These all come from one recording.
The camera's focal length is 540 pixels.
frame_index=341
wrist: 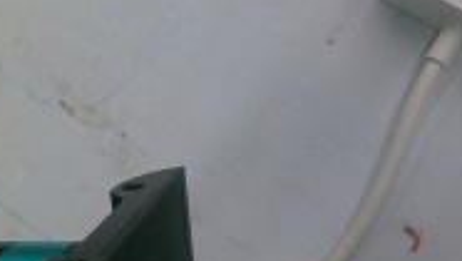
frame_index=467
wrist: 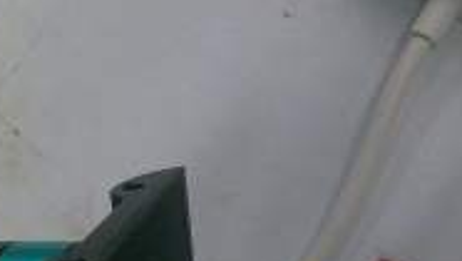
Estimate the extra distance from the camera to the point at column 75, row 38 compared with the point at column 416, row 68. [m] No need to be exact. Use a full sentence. The range offset of the point at column 75, row 38 beyond the point at column 416, row 68 is 0.05 meters.
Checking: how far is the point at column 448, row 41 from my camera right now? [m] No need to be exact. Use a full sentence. The camera sees the point at column 448, row 41 at a depth of 0.17 meters.
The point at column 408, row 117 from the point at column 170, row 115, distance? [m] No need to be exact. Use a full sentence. The direct distance between the point at column 408, row 117 and the point at column 170, row 115 works out to 0.08 meters.
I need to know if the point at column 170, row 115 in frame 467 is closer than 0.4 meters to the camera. Yes.
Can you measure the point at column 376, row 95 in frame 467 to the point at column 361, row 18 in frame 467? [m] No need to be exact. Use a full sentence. The 3D distance between the point at column 376, row 95 in frame 467 and the point at column 361, row 18 in frame 467 comes to 0.03 meters.
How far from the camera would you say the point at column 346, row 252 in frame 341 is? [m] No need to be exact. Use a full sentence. The point at column 346, row 252 in frame 341 sits 0.22 meters from the camera.
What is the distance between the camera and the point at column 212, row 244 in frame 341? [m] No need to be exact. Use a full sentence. The distance between the lens and the point at column 212, row 244 in frame 341 is 0.24 meters.
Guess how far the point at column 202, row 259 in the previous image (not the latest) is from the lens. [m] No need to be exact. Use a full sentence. By my estimate, the point at column 202, row 259 in the previous image (not the latest) is 0.24 meters from the camera.
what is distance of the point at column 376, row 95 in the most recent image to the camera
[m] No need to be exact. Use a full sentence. The point at column 376, row 95 in the most recent image is at a depth of 0.17 meters.
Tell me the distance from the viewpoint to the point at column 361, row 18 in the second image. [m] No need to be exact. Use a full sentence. The point at column 361, row 18 in the second image has a depth from the camera of 0.18 meters.
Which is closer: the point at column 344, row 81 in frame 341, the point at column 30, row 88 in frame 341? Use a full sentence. Of the point at column 344, row 81 in frame 341 and the point at column 30, row 88 in frame 341, the camera is closer to the point at column 344, row 81 in frame 341.
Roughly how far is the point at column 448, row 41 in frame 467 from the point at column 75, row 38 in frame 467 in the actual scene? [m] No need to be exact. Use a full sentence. The distance separating the point at column 448, row 41 in frame 467 and the point at column 75, row 38 in frame 467 is roughly 0.13 meters.
